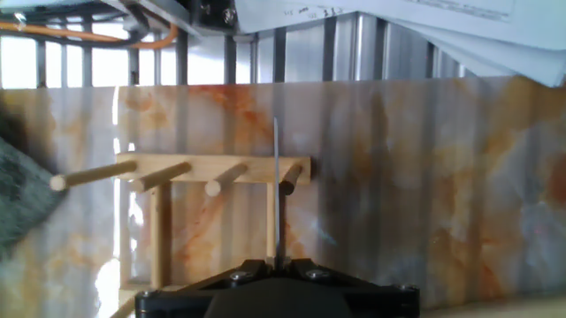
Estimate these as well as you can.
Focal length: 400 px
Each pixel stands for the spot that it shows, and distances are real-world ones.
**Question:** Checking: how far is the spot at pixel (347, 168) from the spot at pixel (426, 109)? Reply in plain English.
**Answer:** I'd say 7.7cm.

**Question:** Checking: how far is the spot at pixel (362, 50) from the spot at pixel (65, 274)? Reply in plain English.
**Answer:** I'd say 31.3cm.

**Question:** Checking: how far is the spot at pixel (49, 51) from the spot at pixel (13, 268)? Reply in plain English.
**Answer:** I'd say 19.0cm.

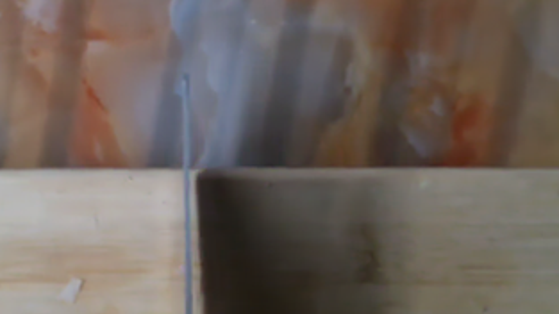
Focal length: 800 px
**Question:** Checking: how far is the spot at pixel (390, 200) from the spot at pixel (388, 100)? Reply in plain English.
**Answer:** I'd say 3.8cm.

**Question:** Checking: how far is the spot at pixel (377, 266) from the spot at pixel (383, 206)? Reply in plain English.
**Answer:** I'd say 2.1cm.

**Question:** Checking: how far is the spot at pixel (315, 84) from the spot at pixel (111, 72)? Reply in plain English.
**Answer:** I'd say 7.4cm.

